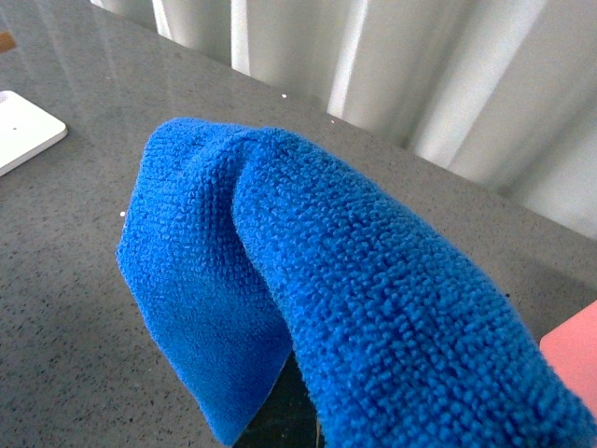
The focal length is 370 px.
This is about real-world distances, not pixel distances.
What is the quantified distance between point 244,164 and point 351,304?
1.45 inches

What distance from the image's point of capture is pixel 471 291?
0.210 ft

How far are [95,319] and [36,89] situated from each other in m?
0.354

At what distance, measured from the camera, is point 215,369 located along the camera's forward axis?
0.365 feet

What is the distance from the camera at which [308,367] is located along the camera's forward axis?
6.3cm

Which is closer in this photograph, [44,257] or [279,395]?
[279,395]

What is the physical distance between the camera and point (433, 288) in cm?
6.3

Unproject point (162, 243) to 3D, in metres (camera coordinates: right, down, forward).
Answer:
(-0.033, 0.003, 0.089)

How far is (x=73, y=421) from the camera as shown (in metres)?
0.274

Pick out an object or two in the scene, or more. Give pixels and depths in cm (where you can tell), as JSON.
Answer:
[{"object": "towel", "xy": [354, 300], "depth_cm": 6.1}, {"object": "bin", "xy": [571, 352]}]

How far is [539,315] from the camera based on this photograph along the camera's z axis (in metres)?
0.367

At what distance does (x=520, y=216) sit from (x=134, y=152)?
1.541 ft

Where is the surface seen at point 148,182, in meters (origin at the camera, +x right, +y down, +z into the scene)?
(-0.039, -0.012, 0.096)

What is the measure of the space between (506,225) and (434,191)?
0.301 ft

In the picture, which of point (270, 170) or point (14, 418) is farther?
point (14, 418)

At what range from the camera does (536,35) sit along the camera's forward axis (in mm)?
326

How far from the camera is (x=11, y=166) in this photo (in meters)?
0.402

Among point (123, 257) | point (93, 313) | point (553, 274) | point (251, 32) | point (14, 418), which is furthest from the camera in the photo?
point (251, 32)
